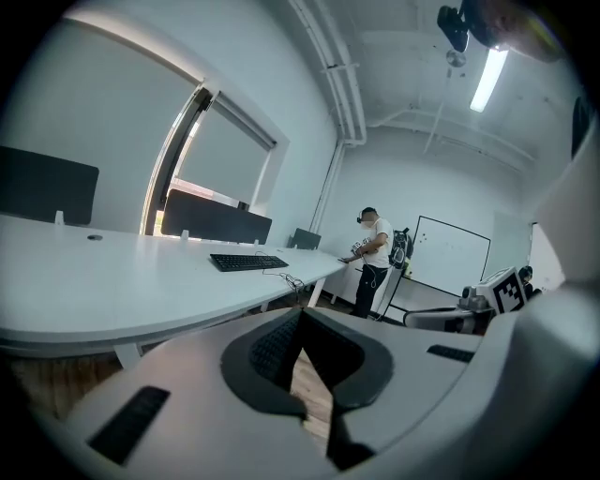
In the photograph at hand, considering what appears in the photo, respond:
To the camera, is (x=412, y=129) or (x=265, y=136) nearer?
(x=265, y=136)

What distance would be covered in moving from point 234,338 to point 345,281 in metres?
2.340

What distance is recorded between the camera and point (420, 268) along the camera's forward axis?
1.514 meters

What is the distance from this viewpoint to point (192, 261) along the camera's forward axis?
0.467m

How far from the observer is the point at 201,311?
257 millimetres

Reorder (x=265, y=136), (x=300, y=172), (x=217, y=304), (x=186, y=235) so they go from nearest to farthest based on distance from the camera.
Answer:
(x=217, y=304)
(x=186, y=235)
(x=265, y=136)
(x=300, y=172)

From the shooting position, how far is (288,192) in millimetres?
1383

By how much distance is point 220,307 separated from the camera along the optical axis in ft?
0.978

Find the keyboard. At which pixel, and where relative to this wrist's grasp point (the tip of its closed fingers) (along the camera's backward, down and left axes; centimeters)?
(247,262), offset (-51.0, 5.1, 25.1)

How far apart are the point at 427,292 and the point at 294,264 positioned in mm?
2082

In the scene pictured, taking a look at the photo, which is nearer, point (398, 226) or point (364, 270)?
point (364, 270)

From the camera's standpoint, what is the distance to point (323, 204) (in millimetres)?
2067

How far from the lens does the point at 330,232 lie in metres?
2.278

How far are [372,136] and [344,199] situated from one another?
1302mm

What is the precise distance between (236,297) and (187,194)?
1.918 ft

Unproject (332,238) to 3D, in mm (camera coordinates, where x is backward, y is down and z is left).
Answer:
(-2264, -25, -525)

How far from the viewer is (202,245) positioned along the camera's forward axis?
2.238 feet

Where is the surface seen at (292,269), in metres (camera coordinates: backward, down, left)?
(-0.832, 0.176, 0.043)
